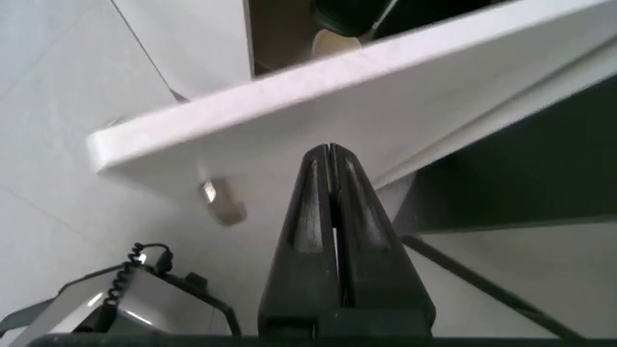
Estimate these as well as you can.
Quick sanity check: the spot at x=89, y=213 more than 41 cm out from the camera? Yes.
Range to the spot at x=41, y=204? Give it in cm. 90.7
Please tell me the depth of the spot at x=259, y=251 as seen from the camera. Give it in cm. 91.1
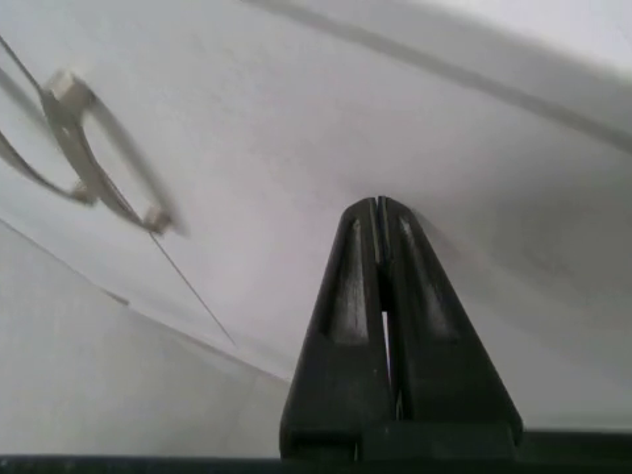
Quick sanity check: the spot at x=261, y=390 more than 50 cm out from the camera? Yes.
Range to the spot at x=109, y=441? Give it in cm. 83.5
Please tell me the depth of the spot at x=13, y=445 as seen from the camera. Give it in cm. 83.0
